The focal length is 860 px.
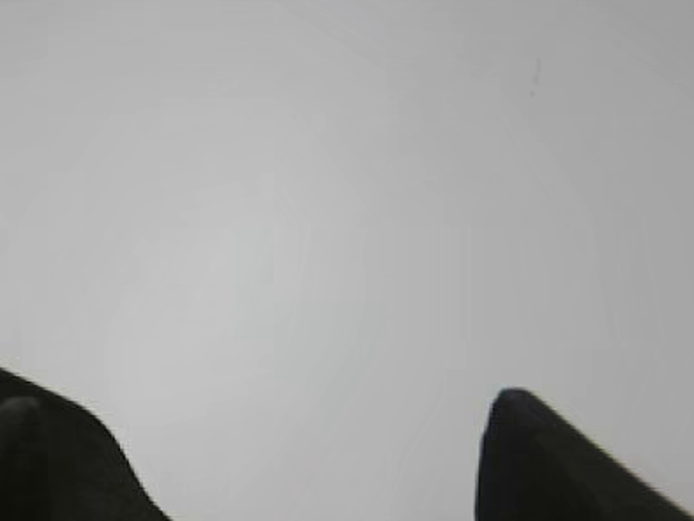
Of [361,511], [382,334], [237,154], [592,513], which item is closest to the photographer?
[592,513]

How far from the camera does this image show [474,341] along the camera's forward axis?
1.094 feet

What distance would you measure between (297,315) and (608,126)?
153mm

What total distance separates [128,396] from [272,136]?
124 mm

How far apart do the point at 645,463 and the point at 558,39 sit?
183 millimetres

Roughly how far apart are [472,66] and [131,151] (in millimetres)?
151

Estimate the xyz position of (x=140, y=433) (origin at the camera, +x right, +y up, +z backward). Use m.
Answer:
(-0.076, -0.064, -0.315)

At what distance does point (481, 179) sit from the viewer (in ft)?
1.19

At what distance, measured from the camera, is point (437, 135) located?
1.210 ft

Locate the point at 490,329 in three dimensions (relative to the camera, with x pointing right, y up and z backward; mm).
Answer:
(54, -26, -335)

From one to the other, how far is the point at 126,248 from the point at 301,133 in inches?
3.47

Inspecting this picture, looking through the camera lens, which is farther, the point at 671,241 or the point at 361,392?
the point at 671,241

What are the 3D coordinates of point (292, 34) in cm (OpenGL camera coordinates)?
(-2.5, 10.0, -38.7)

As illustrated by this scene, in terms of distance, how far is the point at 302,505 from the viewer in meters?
0.31

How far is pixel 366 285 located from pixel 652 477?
0.402 ft

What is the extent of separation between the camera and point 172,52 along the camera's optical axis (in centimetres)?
38.2

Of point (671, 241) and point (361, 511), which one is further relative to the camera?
point (671, 241)

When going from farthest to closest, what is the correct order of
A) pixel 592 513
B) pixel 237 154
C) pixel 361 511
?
pixel 237 154, pixel 361 511, pixel 592 513

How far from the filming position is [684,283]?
1.133 feet

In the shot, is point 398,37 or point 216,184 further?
point 398,37

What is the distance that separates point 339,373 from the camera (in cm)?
32.7

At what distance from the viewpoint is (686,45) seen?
1.278 ft

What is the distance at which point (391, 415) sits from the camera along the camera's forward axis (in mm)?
321
